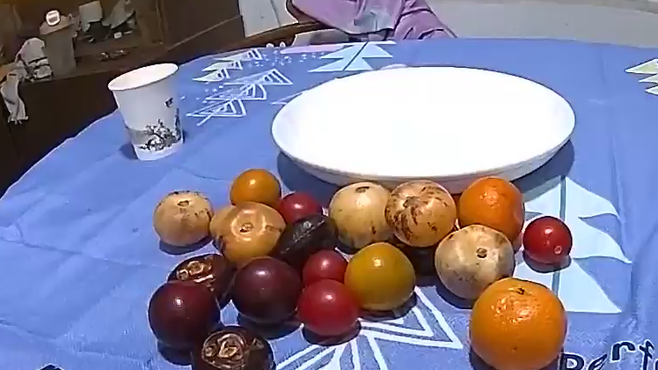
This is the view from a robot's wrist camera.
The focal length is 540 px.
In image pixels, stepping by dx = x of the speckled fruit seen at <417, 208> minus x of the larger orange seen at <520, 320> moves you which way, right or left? left
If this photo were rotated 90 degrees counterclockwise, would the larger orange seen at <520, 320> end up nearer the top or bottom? top
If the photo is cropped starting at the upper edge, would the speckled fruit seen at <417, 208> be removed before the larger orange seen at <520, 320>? yes
